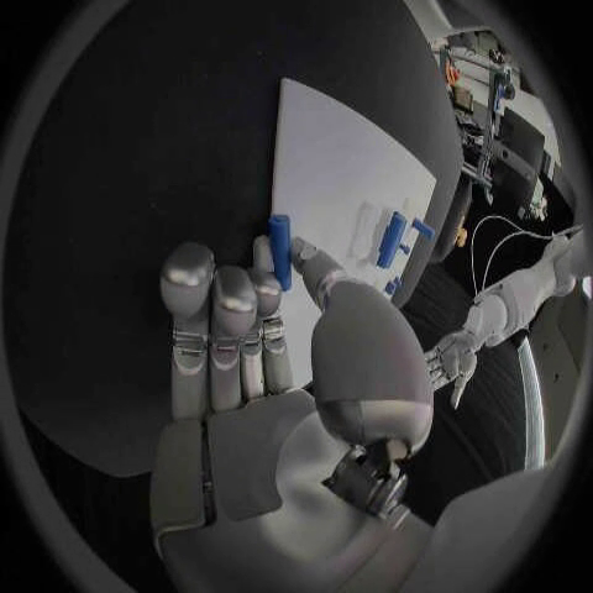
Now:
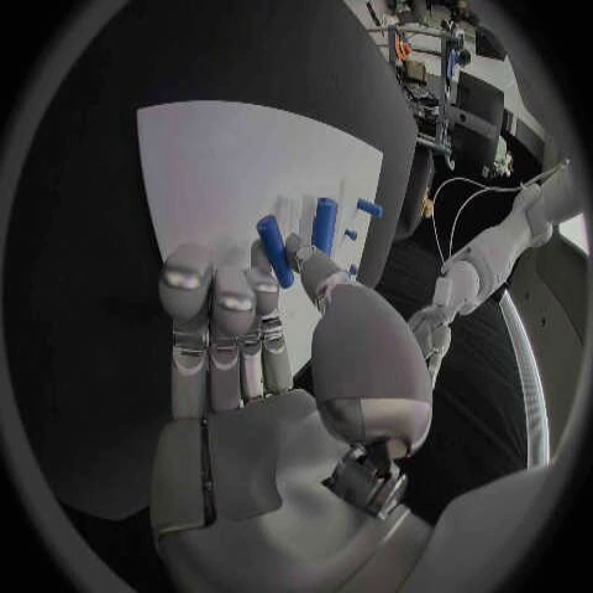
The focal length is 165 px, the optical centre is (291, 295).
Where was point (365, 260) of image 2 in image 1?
[404, 275]
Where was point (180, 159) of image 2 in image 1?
[303, 137]
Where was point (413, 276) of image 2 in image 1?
[438, 302]
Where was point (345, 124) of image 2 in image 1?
[415, 147]
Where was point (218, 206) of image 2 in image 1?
[321, 193]
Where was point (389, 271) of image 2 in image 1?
[416, 292]
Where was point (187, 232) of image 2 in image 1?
[292, 207]
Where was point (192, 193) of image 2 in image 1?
[305, 172]
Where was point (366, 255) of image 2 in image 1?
[406, 271]
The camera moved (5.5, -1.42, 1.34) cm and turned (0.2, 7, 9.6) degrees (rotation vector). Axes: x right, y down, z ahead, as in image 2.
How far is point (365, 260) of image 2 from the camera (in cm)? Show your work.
Same point in image 1: (404, 275)
Lens distortion: too large to triangulate
Depth by eye ~ 43.4 cm
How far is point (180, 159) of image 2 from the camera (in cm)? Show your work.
Same point in image 1: (303, 137)
Lens distortion: too large to triangulate
Depth by eye ~ 8.1 cm
